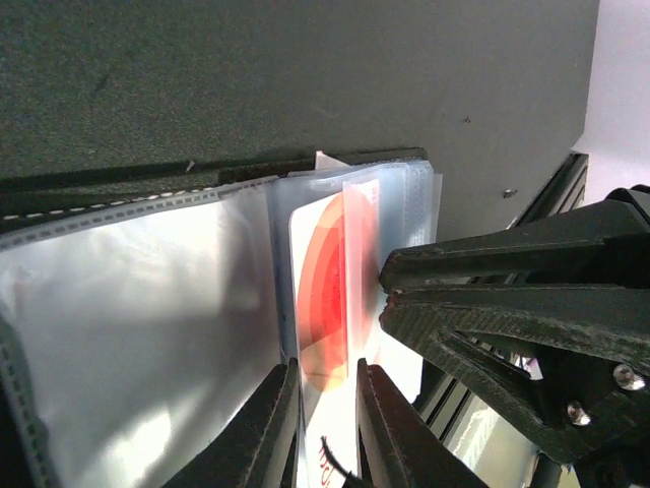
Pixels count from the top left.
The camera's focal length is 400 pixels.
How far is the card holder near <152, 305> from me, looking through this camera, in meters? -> Maybe 0.073 m.
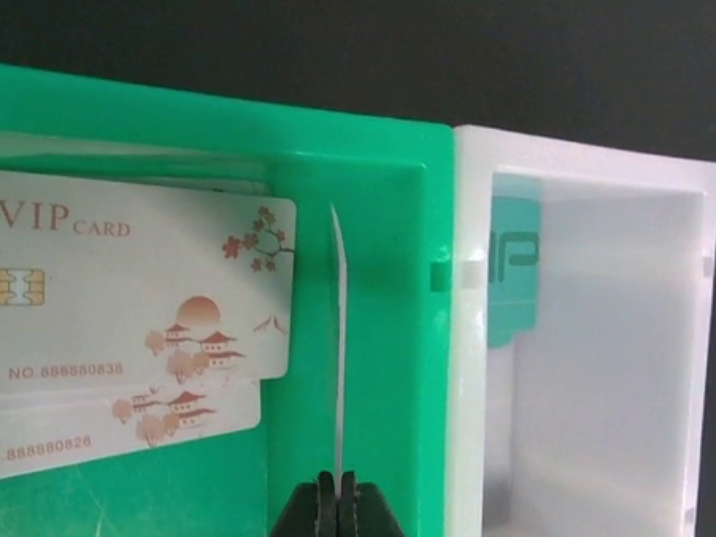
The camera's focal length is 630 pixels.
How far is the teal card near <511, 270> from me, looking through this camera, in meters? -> Maybe 0.256 m.
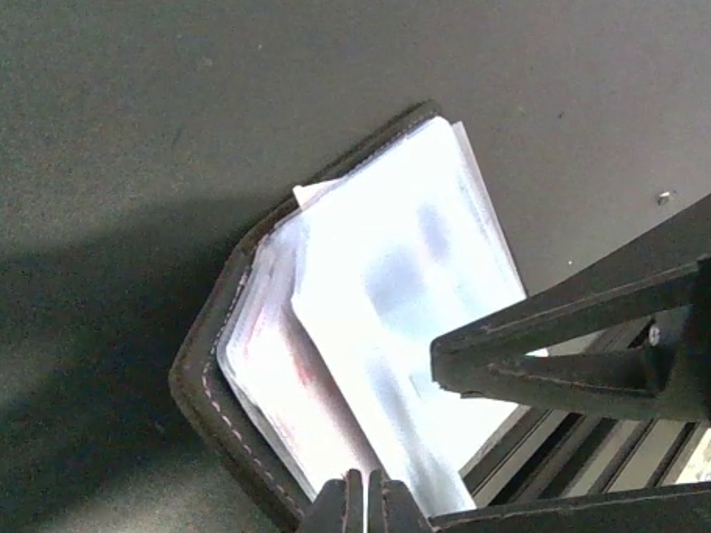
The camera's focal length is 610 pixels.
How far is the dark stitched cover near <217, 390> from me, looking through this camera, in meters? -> Maybe 0.095 m.
